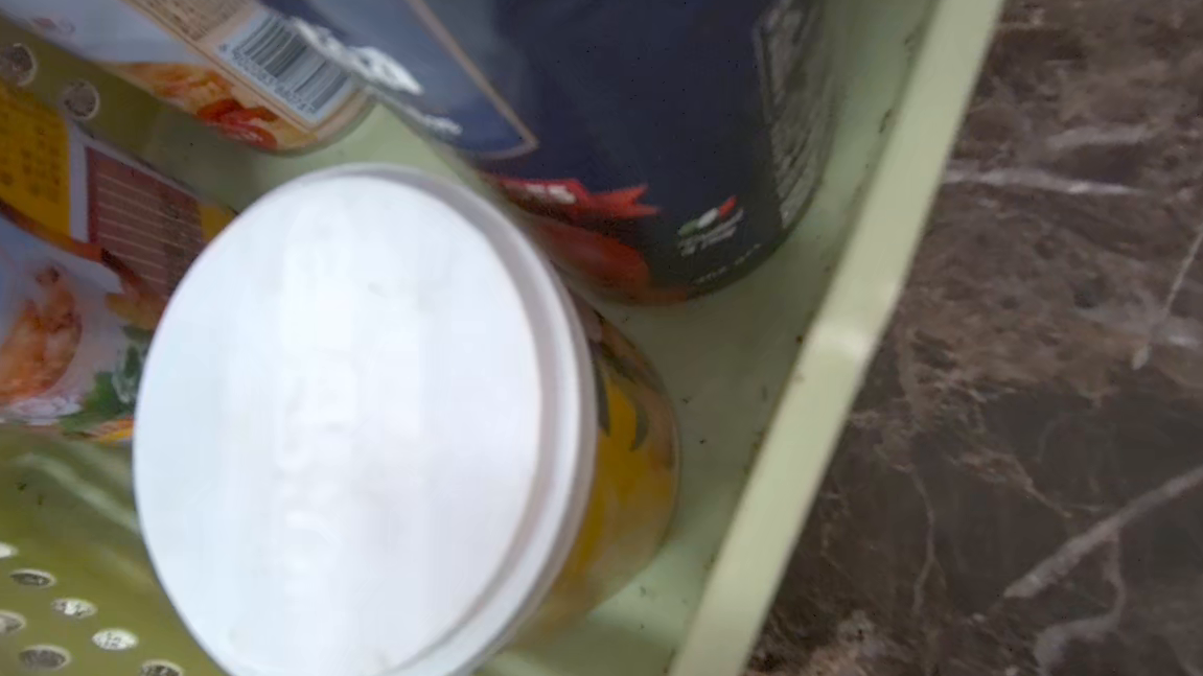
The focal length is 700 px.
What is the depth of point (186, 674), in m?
0.159
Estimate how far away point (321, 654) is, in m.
0.086
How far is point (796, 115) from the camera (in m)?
0.107
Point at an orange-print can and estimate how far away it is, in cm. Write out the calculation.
Pixel: (406, 451)
Edges: (193, 634), (558, 278)
Span in the image = sqrt((558 - 193)**2 + (634 - 278)**2) = 510 px
True span ~ 6.4 cm
Depth = focal length * true span / span in the image = 700 * 6.4 / 510 = 8.8 cm
